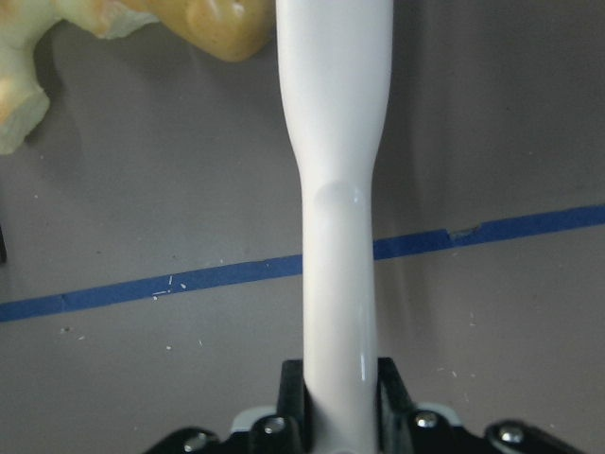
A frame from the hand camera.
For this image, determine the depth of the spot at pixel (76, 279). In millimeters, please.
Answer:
222 mm
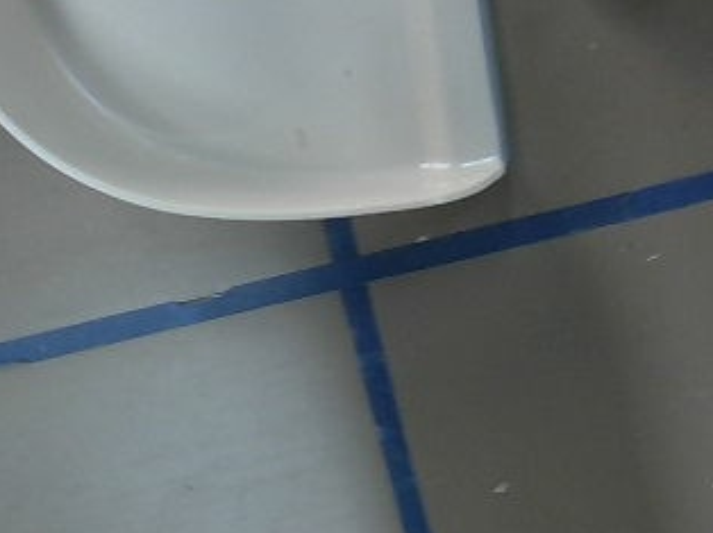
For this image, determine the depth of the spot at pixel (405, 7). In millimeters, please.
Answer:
358 mm
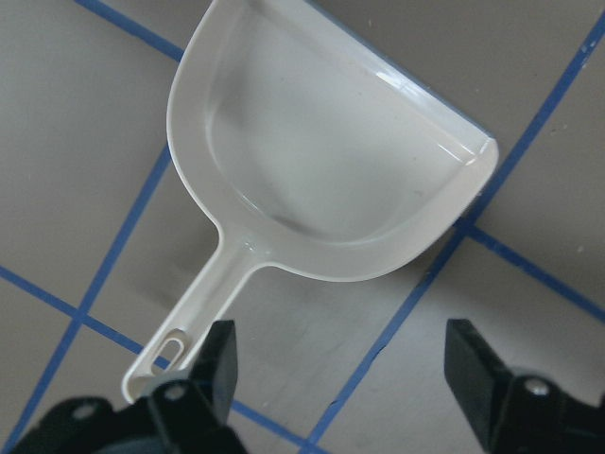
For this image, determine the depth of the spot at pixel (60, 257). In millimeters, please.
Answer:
373 mm
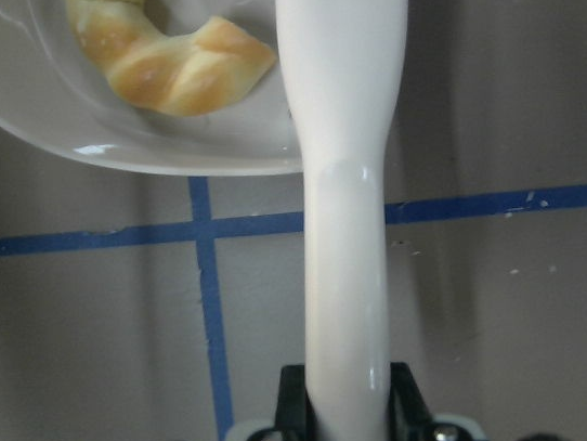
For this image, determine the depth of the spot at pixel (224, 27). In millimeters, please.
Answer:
212 mm
